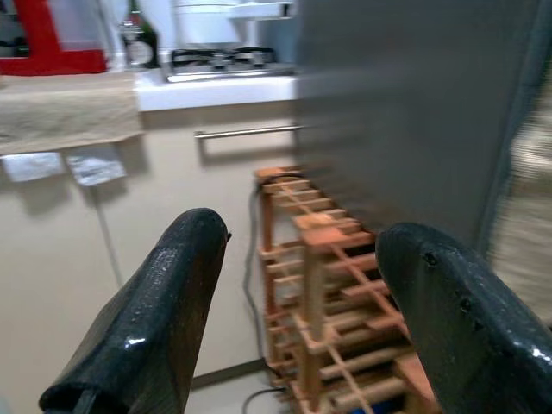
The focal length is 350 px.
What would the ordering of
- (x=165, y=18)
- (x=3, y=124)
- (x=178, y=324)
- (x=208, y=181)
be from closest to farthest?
1. (x=178, y=324)
2. (x=3, y=124)
3. (x=208, y=181)
4. (x=165, y=18)

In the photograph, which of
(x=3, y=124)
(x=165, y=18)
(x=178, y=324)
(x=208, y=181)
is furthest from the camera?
(x=165, y=18)

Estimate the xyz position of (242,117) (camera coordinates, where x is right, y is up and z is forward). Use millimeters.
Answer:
(-62, 162, 660)

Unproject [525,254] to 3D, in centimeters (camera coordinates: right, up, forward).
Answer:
(19.9, -4.1, 27.3)

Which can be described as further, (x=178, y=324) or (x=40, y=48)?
(x=40, y=48)

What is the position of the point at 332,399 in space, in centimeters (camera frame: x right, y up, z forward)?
(10.6, -36.4, 63.7)

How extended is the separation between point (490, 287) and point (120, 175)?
2.035ft

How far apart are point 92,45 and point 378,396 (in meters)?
0.972

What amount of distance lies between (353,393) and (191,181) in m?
0.452

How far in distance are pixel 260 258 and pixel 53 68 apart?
0.678 m

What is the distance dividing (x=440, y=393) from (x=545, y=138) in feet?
0.774

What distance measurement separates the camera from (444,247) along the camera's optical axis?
0.074 meters

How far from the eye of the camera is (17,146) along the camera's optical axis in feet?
1.762

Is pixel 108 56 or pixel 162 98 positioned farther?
pixel 108 56

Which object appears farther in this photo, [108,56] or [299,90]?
[108,56]

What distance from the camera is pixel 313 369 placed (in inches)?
22.66

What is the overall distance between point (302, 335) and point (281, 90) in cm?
44.0

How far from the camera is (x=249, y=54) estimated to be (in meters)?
0.806

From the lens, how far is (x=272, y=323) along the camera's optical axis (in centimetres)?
83.9

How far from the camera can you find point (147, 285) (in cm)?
6.3

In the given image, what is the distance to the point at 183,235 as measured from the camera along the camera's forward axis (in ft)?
0.260

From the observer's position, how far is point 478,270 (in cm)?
6.7

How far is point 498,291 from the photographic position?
0.208 feet
